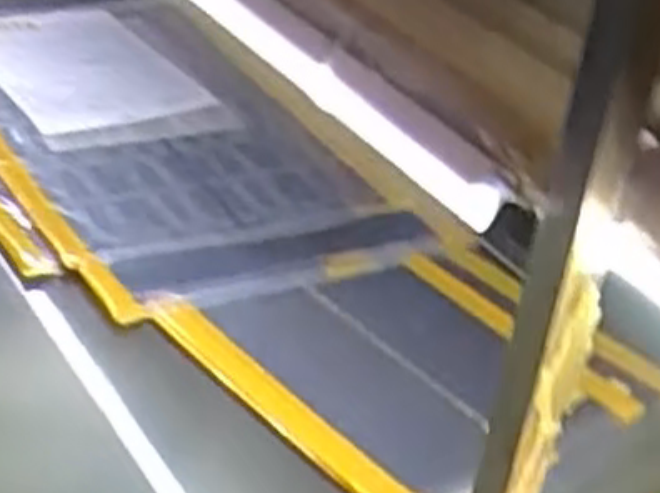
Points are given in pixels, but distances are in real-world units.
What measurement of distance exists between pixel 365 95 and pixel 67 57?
26.96 inches

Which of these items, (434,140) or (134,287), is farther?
(134,287)

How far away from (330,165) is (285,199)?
7.7cm

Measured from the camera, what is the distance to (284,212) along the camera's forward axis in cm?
115.7

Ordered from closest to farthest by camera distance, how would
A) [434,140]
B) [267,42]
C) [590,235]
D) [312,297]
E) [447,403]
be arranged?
[590,235]
[434,140]
[267,42]
[447,403]
[312,297]

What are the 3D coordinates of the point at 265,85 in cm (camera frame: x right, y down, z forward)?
(-6.6, -16.6, 127.4)

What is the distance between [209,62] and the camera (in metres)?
1.33

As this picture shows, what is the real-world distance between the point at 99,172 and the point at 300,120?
0.21 m

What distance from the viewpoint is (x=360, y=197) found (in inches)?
47.04

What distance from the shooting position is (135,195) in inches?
45.17

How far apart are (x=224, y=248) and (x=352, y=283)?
0.12 meters

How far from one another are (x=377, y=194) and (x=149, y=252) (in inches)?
9.17

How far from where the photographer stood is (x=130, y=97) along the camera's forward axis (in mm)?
1322

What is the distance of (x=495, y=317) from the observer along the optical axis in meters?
1.04

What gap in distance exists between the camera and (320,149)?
124.1 centimetres

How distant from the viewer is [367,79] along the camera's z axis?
82.1 centimetres

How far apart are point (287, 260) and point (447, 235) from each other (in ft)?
0.52

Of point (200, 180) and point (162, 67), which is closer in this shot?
point (200, 180)

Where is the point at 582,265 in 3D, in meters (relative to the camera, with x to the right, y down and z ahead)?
(0.143, 0.011, 0.692)

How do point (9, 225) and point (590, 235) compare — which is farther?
point (9, 225)

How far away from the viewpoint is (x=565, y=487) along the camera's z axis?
3.049ft

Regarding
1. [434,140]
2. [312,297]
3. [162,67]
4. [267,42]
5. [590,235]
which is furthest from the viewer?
[162,67]

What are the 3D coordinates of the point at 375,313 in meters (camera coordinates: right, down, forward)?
(0.040, 0.059, 1.060)
